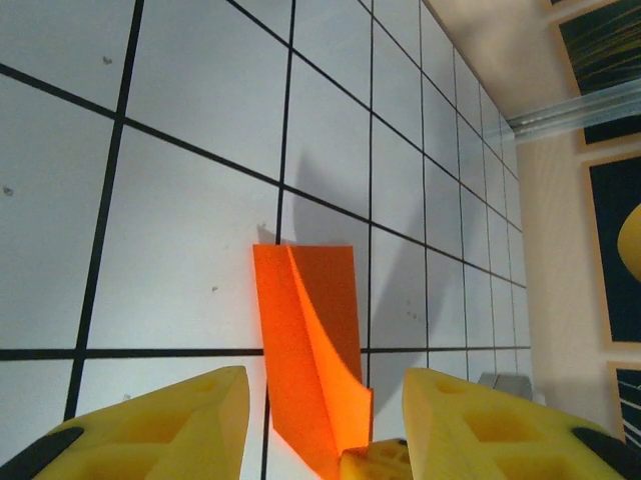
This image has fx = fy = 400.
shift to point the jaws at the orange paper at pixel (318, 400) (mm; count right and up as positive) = [-2, -126]
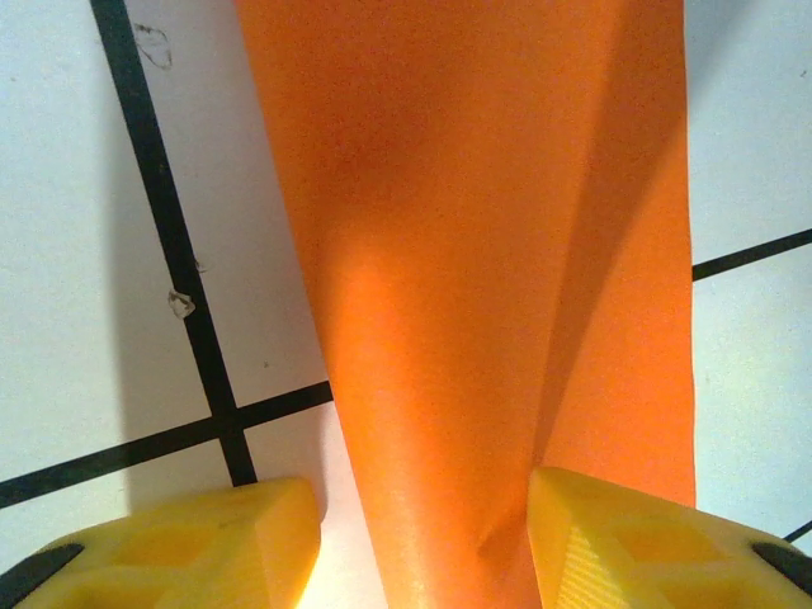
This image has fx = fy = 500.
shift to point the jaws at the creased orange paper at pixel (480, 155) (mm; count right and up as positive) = [12, 57]
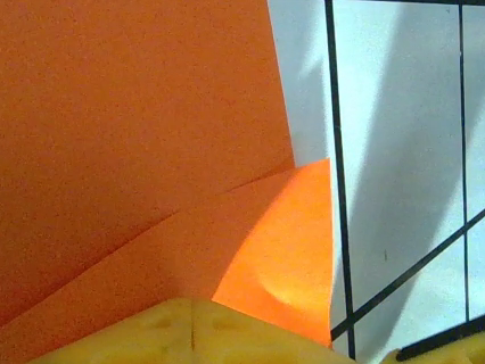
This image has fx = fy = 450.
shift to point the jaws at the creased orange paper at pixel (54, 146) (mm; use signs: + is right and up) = [-23, 41]
